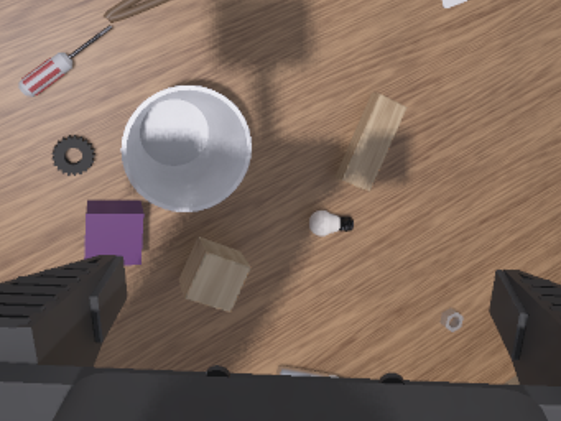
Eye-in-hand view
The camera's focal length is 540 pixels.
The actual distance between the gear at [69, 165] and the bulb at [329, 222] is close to 216 mm.
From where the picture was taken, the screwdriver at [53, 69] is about 385 mm away.
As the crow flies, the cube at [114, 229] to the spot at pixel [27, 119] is 104 mm.
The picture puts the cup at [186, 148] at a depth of 440 mm.
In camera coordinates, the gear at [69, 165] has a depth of 410 mm.
